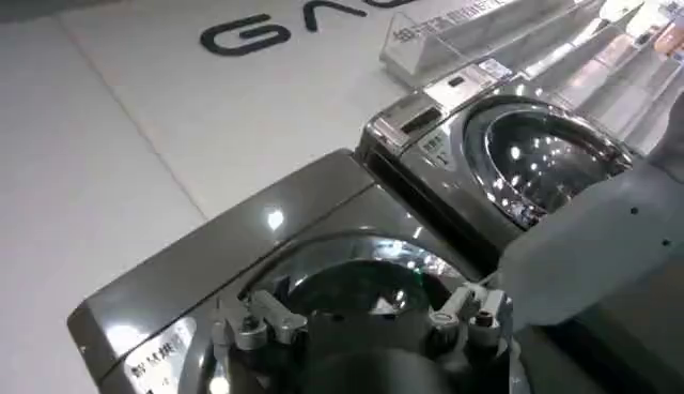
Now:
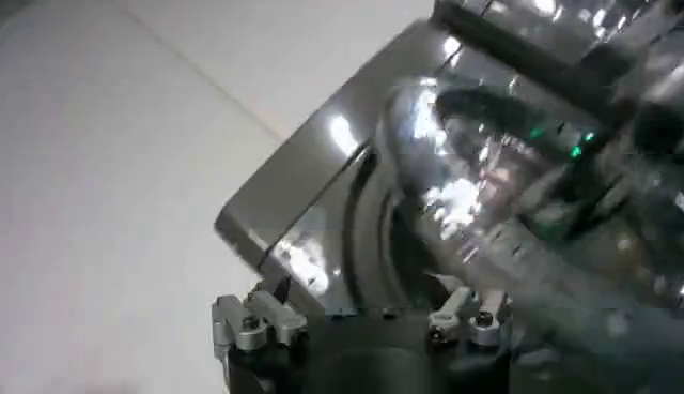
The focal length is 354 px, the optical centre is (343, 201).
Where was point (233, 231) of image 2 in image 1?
[84, 332]
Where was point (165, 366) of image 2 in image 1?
out of view
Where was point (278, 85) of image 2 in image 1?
[220, 165]
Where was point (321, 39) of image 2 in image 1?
[273, 132]
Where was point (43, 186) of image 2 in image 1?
out of view
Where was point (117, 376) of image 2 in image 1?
out of view
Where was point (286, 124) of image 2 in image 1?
[217, 205]
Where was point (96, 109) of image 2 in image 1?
[13, 146]
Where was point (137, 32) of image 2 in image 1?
[91, 84]
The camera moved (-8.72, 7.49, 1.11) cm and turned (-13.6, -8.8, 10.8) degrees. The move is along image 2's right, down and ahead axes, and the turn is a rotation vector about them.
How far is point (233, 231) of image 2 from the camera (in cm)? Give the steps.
Same point in image 1: (84, 332)
Lens distortion: small
With the camera's turn undone = (84, 332) rotated by (13.6, 8.8, -10.8) degrees = (189, 270)
Disparity in x = 189 - 233 = -44 px
Pixels from centre = 189 - 343 = -154 px
Depth = (focal length * move right - pixels from centre * move ahead) / disparity = (354 * (-8.72) - (-154) * 1.11) / (-44) = (-3086.88 - (-170.94)) / (-44) = -2915.94 / (-44) = 66.3 cm
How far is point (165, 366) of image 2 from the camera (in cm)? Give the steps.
Same point in image 1: out of view, so can't triangulate
Estimated depth: about 135.4 cm
